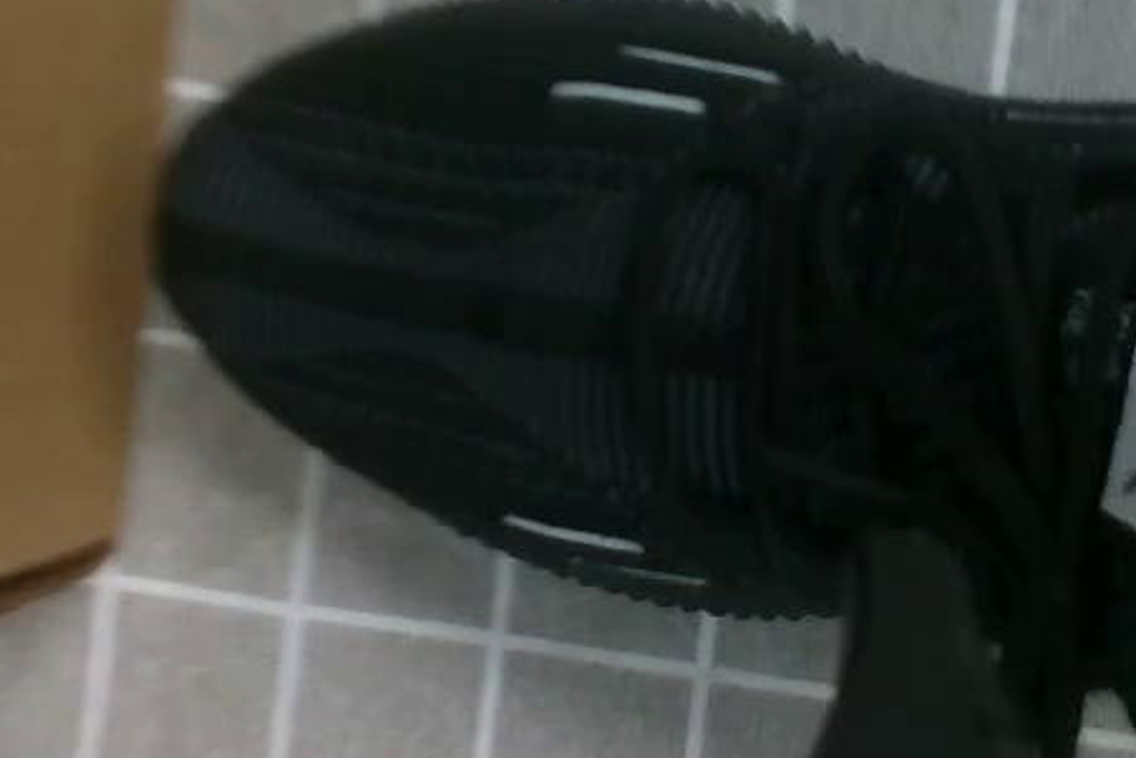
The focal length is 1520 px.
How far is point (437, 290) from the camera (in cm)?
24.0
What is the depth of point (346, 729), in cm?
28.3
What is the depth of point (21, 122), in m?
0.24
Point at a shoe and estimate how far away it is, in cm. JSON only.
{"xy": [683, 298], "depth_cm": 22.7}
